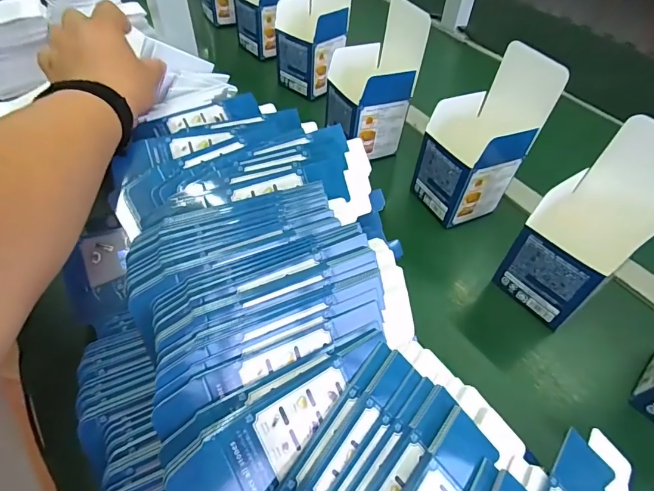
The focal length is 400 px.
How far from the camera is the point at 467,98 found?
47.0cm

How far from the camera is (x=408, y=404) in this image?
0.265m

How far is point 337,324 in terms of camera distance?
0.275m

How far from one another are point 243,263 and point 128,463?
150mm

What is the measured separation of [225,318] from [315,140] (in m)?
0.223

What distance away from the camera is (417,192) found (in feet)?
1.705

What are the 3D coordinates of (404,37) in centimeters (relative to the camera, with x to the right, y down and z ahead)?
(9.6, -25.9, 50.0)

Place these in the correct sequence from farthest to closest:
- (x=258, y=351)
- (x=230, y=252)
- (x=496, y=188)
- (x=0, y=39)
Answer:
(x=0, y=39), (x=496, y=188), (x=230, y=252), (x=258, y=351)

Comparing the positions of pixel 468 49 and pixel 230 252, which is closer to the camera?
pixel 230 252

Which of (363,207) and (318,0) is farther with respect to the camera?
(318,0)

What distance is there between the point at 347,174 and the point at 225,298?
19.5 centimetres

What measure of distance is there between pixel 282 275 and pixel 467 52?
0.754 metres

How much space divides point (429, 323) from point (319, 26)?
454 mm

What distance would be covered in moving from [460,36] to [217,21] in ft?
1.639

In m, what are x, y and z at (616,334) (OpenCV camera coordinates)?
(0.311, 0.096, 0.424)

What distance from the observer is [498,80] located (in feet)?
1.479

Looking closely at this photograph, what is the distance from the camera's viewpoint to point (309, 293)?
27.6 centimetres

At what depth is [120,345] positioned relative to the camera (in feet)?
1.030

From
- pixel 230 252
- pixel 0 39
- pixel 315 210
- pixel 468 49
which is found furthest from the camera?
pixel 468 49

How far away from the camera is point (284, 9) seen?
617 millimetres

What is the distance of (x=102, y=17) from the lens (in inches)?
15.01

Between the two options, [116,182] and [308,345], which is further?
[116,182]

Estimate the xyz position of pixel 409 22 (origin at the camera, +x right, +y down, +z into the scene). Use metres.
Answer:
(0.099, -0.269, 0.484)
